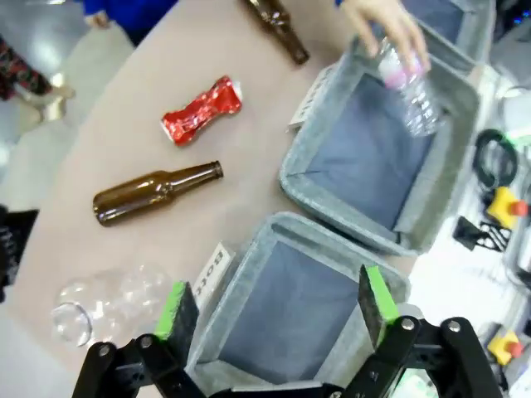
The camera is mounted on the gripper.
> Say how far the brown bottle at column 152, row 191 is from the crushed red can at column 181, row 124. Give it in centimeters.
approx 10.1 cm
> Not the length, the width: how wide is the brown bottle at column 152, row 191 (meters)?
Around 0.047 m across.
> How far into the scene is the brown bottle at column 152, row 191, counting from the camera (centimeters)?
Close to 39.0 cm.
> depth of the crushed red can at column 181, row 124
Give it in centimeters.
About 40.0 cm.
